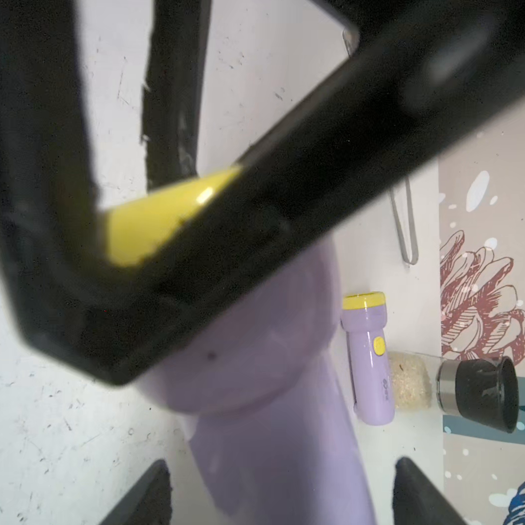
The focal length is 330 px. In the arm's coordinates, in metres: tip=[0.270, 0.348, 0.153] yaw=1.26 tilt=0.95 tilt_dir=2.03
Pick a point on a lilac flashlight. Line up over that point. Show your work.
Lilac flashlight: pixel (364, 308)
Where the gripper would land: (113, 403)
Offset right in the picture ≈ 0.201 m
Offset up in the picture ≈ 0.062 m
Picture right, in the arm's axes = (cos(yaw), sin(yaw)) = (cos(1.26), sin(1.26)) = (0.306, 0.952)
Picture up, in the arm's axes = (-sin(yaw), cos(yaw)) = (-0.952, 0.306)
Move = offset right · picture right + offset up · picture up = 0.201 · (0.306, 0.952) + 0.062 · (-0.952, 0.306) = (0.002, 0.210) m
Target = tip + move = (0.270, 0.348) + (0.002, 0.210) = (0.272, 0.558) m
Length of the move = √(0.002² + 0.210²) = 0.210 m
Lined up before the move (within 0.02 m)? 0.210 ≥ 0.02, so no
